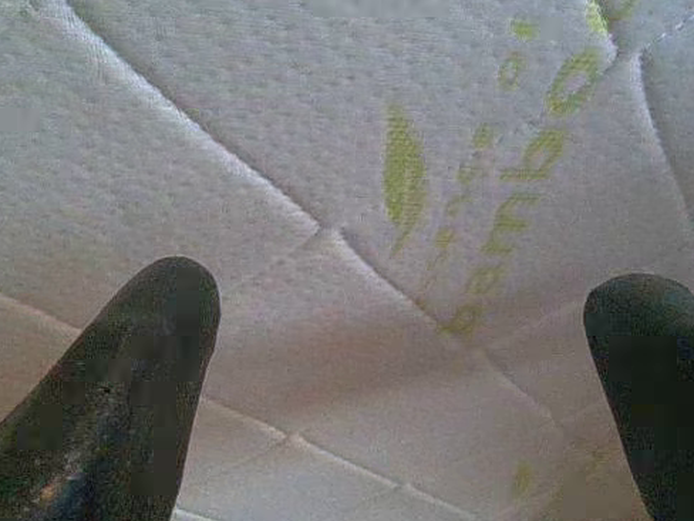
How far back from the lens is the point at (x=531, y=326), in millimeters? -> About 253 mm.
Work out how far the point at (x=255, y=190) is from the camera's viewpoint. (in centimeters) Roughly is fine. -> About 18 cm.
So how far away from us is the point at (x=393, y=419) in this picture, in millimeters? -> About 304 mm.
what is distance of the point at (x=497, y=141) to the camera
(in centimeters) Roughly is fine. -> About 17 cm.
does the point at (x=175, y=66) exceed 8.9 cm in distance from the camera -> Yes.
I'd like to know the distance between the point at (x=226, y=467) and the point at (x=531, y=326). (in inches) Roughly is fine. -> About 7 in.
